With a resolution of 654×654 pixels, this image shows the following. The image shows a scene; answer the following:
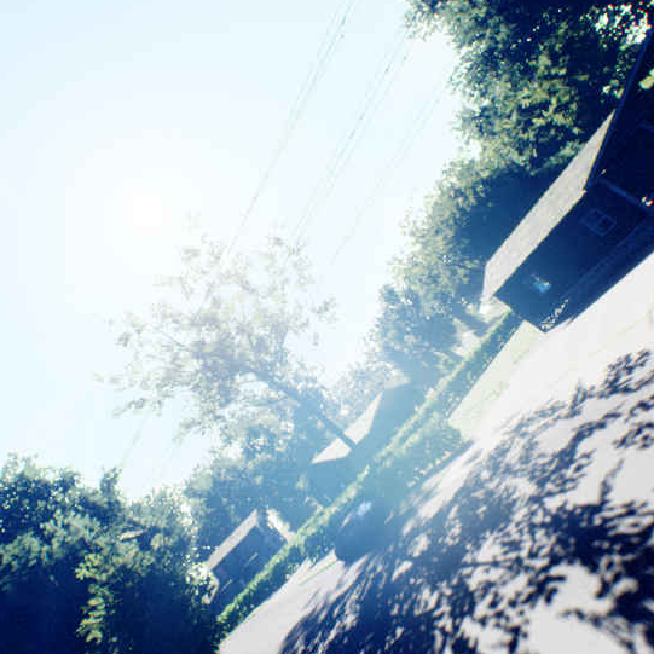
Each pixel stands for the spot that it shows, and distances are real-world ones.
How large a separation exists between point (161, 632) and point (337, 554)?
1220 cm

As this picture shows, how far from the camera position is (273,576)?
41.0m

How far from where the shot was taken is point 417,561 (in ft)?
39.2

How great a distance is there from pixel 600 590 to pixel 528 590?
4.99ft

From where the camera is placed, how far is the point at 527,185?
160 ft

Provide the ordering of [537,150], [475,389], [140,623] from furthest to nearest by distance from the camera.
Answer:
[537,150]
[475,389]
[140,623]

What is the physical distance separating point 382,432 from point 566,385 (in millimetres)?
31430

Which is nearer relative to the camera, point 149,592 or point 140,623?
point 140,623

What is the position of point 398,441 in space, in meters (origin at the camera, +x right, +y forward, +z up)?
(6.27, 33.97, -10.24)

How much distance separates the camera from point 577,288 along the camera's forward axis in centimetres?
2614

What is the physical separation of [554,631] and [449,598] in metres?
3.63

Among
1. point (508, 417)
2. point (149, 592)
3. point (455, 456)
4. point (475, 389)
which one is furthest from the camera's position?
point (475, 389)

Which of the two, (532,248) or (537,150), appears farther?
(537,150)

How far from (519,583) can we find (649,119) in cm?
2318

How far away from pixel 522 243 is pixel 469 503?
2171cm

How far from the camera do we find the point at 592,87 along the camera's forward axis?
4619 cm

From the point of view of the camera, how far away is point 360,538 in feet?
65.4

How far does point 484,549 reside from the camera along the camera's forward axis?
8.96m

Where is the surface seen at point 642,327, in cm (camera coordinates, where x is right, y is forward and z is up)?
(967, 1216, -4)

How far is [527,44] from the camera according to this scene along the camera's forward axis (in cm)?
3821

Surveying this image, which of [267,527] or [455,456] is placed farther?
[267,527]

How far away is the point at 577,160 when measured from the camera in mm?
27158

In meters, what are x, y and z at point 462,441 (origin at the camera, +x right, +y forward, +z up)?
(7.22, 20.65, -6.20)
